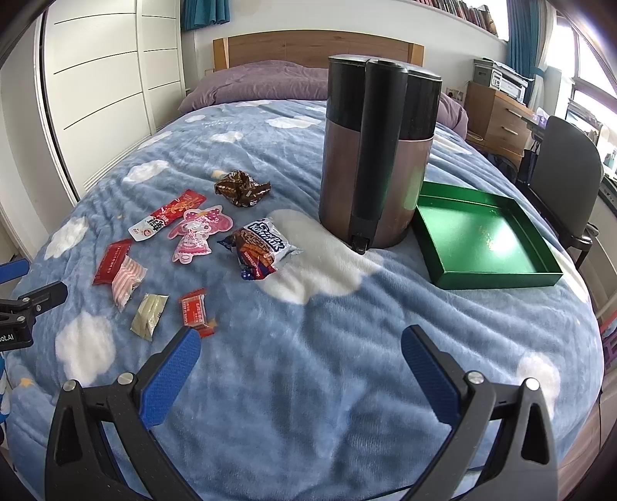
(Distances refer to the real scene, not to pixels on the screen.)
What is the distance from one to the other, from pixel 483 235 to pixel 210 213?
1.507 feet

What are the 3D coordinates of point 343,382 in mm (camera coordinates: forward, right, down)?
(184, 36, 109)

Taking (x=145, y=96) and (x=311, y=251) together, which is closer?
(x=311, y=251)

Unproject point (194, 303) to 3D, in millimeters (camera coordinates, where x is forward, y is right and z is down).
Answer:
(239, -117, 50)

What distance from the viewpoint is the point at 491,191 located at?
41.2 centimetres

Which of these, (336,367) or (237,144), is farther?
(237,144)

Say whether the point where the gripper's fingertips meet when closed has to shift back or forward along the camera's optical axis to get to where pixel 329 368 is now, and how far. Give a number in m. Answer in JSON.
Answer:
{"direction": "forward", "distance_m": 0.065}

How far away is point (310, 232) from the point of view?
30.9cm

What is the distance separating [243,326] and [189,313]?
0.06 metres

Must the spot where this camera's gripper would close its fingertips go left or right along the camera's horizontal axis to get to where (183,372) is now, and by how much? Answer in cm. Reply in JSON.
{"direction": "left", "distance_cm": 5.4}

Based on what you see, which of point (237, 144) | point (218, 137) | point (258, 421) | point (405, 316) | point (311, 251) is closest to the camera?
point (258, 421)

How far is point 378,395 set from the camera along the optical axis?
17.4cm

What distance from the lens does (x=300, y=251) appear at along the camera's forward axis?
29.1cm

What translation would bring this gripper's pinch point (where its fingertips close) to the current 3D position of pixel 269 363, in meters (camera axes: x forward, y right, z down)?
(0.071, -0.030, 0.060)

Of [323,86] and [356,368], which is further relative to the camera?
[323,86]

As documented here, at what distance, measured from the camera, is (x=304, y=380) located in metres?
0.19

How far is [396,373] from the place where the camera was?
185 millimetres

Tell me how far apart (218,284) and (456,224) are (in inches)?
14.94

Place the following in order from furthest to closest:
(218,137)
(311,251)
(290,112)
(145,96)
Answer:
(145,96) → (290,112) → (218,137) → (311,251)

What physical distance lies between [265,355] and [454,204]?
42.0cm

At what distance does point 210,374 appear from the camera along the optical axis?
7.66 inches

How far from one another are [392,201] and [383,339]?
156mm

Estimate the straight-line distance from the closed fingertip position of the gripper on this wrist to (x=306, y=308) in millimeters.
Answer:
118

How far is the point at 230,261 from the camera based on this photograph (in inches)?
11.27

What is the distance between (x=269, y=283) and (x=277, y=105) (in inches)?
37.01

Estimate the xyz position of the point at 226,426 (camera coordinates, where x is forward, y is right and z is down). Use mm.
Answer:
(162, -65, 147)

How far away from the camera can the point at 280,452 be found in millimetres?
149
